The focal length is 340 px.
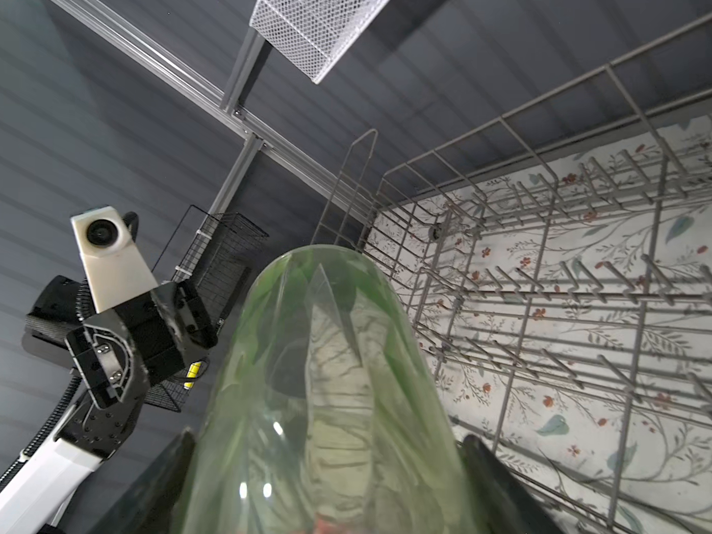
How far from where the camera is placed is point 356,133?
74.5 cm

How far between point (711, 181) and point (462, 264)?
30.8cm

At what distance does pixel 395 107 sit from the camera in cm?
63.6

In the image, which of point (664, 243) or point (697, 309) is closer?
point (697, 309)

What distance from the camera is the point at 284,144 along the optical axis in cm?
86.7

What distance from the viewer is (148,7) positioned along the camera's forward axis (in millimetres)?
632

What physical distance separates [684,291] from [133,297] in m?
0.495

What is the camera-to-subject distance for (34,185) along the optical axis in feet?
2.039

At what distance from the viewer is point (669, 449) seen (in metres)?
0.308

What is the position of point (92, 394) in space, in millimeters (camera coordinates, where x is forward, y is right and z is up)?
(249, -203, -91)

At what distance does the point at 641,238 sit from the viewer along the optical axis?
398mm

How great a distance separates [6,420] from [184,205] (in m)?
0.501

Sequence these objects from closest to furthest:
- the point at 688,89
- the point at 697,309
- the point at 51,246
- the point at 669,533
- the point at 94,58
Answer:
the point at 669,533 < the point at 697,309 < the point at 688,89 < the point at 51,246 < the point at 94,58

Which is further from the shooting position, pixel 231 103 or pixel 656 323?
pixel 231 103

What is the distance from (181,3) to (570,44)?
0.633 meters

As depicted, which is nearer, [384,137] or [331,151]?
[384,137]

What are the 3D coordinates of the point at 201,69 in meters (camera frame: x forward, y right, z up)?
(0.742, -0.352, 0.416)

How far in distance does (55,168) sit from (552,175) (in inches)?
35.58

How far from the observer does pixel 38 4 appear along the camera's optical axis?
2.069ft

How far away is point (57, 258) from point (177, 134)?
34.3 centimetres

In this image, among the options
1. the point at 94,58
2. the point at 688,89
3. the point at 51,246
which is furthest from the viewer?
the point at 94,58

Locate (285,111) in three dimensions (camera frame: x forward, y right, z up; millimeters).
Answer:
(770, -164, 334)

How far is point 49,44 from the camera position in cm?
63.8
